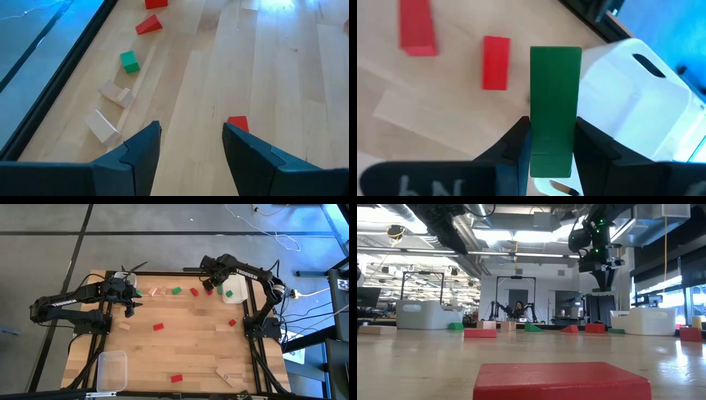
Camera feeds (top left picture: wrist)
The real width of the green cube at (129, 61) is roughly 3.2 centimetres.
